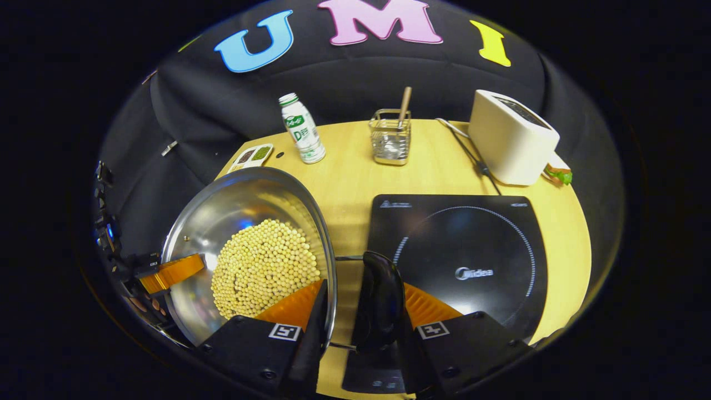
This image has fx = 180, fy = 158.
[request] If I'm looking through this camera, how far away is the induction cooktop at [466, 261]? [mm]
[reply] 182 mm
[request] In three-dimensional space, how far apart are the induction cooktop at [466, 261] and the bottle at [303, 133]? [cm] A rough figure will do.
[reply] 41 cm
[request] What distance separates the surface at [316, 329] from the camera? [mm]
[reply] 69 mm
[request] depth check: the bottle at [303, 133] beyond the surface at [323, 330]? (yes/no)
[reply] yes
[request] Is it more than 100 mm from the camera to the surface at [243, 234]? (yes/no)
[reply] yes
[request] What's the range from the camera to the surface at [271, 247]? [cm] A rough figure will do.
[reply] 20 cm
